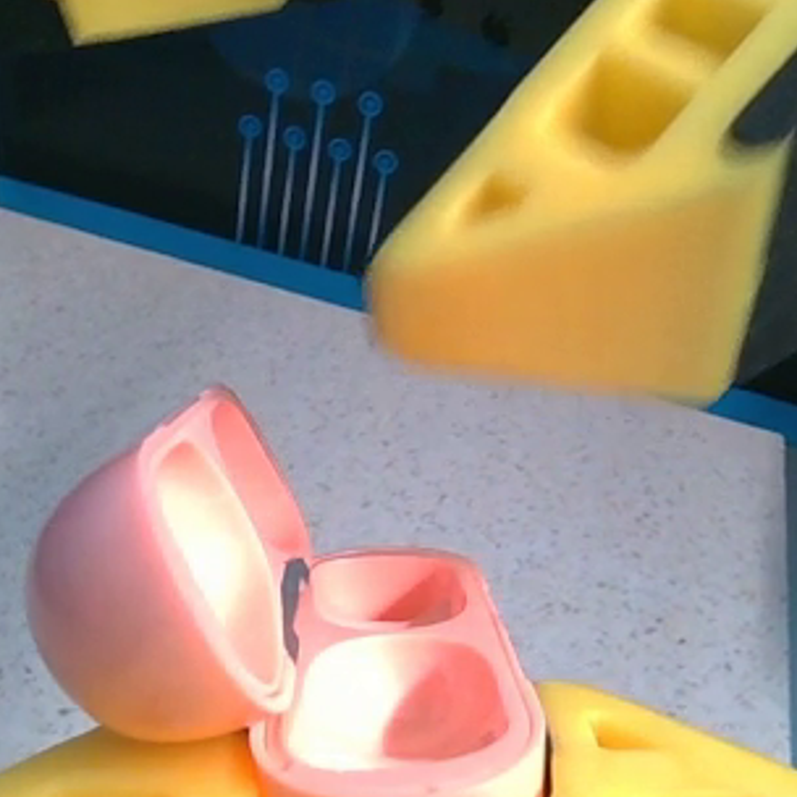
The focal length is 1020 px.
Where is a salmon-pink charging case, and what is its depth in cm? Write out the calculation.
Location: (163, 554)
Edges: (110, 462), (243, 727)
Size in pixels = sqrt((243 - 110)^2 + (727 - 462)^2) = 297 px
Actual size: about 2.0 cm
Depth = focal length * actual size / size in pixels = 1020 * 2.0 / 297 = 6.9 cm
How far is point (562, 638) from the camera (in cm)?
48.2
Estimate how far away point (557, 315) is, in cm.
9.8
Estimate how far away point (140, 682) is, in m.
0.066
